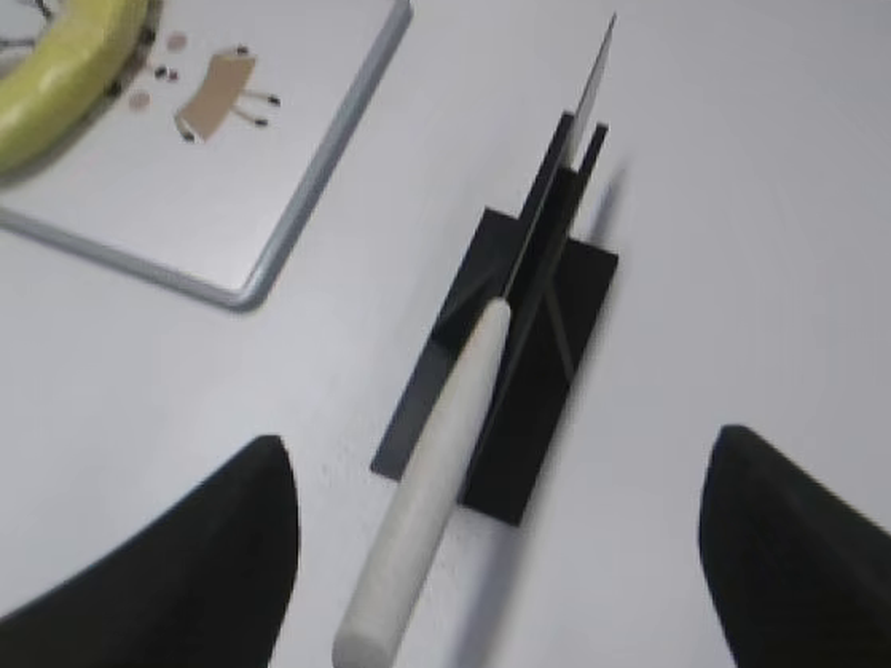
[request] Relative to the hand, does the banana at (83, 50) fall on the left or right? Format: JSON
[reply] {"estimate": "left"}
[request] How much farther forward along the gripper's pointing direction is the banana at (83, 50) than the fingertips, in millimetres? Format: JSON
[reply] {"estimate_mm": 340}
